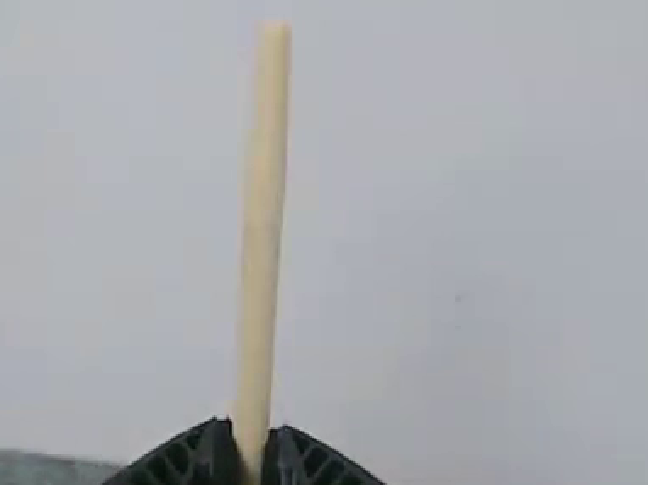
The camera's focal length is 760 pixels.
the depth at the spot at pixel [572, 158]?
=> 13.2in
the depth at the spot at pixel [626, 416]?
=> 16.0in
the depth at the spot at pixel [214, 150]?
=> 13.4in
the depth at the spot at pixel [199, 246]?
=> 14.4in
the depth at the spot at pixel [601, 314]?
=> 14.7in
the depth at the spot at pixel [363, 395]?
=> 16.0in
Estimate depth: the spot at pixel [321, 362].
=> 15.6in
